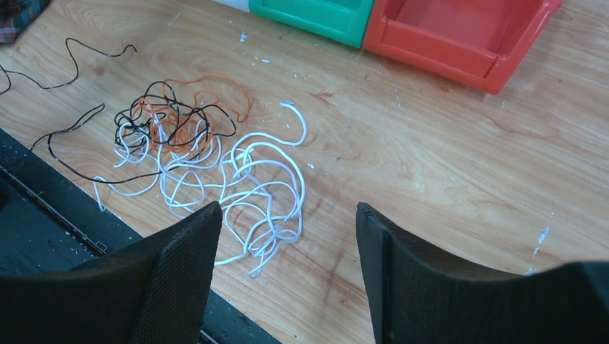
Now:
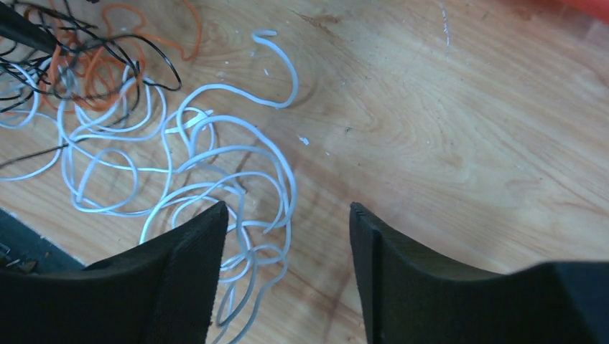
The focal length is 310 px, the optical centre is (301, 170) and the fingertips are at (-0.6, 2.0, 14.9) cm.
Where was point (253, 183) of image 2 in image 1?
[277, 193]
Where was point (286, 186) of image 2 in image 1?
[299, 194]
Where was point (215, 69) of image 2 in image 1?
[256, 125]
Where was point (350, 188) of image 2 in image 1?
[341, 195]
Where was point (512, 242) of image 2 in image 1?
[453, 229]
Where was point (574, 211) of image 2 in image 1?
[492, 206]
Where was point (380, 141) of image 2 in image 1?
[360, 165]
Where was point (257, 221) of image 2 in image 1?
[279, 216]
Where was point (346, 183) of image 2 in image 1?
[338, 192]
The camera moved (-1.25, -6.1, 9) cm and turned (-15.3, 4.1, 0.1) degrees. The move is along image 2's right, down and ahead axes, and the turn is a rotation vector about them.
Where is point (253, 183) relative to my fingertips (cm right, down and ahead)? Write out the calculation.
Same point in image 1: (277, 193)
Lens distortion: small
With the camera's turn undone = (277, 193) rotated by (15.3, -4.1, -0.1) degrees = (254, 109)
Shift in y = 109 - 183 = -74 px
Pixels from centre = 109 - 170 = -61 px
Depth = (focal length * move down - pixels from centre * move ahead) / shift = (310 * (-6.1) - (-61) * 9) / (-74) = (-1891 - (-549)) / (-74) = -1342 / (-74) = 18.1 cm
Right of the camera = (x - centre x) * depth / focal length = (253 - 301) * 18.1 / 310 = -2.8 cm
Down from the camera = (y - centre y) * depth / focal length = (183 - 170) * 18.1 / 310 = 0.8 cm
From the fingertips = (right, down, depth) - fingertips = (-2.8, 0.8, 18.1) - (-0.6, 2.0, 14.9) = (-2.2, -1.2, 3.2) cm
Would closing now pinch that exact spot? no
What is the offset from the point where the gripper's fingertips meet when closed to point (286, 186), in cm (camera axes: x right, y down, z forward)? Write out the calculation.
Same point in image 1: (299, 194)
Lens distortion: small
With the camera's turn undone = (299, 194) rotated by (15.3, -4.1, -0.1) degrees = (276, 110)
Shift in y = 110 - 186 = -76 px
Pixels from centre = 110 - 170 = -60 px
Depth = (focal length * move down - pixels from centre * move ahead) / shift = (310 * (-6.1) - (-60) * 9) / (-76) = (-1891 - (-540)) / (-76) = -1351 / (-76) = 17.8 cm
Right of the camera = (x - centre x) * depth / focal length = (286 - 301) * 17.8 / 310 = -0.9 cm
Down from the camera = (y - centre y) * depth / focal length = (186 - 170) * 17.8 / 310 = 0.9 cm
From the fingertips = (right, down, depth) - fingertips = (-0.9, 0.9, 17.8) - (-0.6, 2.0, 14.9) = (-0.3, -1.1, 2.9) cm
Would closing now pinch that exact spot? no
